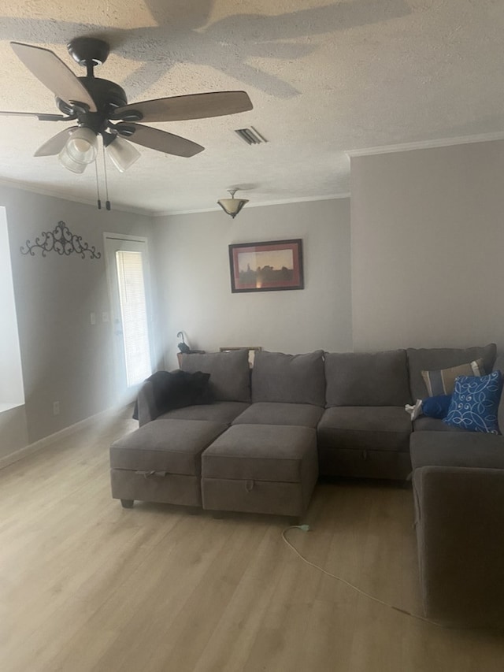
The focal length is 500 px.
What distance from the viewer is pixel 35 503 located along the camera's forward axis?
338cm

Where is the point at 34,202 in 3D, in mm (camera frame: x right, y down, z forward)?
(-1958, -1197, 4465)

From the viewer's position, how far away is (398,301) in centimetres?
405

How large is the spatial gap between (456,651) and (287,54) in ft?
8.23

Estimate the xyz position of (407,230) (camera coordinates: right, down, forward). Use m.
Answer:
(1.24, -0.84, 3.97)

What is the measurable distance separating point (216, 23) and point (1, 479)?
11.4 feet

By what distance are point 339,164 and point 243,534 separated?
3.16 metres

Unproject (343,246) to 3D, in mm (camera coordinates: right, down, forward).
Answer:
(1106, -1073, 5984)

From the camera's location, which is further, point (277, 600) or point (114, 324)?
point (114, 324)

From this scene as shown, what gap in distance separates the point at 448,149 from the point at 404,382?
1808mm

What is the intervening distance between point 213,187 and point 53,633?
412cm

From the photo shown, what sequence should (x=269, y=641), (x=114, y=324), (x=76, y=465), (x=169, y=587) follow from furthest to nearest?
(x=114, y=324)
(x=76, y=465)
(x=169, y=587)
(x=269, y=641)

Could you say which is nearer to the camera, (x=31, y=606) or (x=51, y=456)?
(x=31, y=606)

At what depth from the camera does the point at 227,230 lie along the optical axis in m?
6.37

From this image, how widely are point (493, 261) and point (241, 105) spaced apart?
268 cm

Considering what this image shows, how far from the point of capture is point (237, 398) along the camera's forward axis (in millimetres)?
4039

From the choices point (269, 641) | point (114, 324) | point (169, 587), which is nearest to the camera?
point (269, 641)

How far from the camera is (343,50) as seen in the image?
84.1 inches

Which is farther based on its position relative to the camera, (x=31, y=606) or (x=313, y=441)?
(x=313, y=441)

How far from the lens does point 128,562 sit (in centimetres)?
261

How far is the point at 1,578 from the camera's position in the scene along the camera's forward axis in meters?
2.53

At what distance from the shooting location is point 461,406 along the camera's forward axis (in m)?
3.13

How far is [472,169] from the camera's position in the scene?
3760 mm
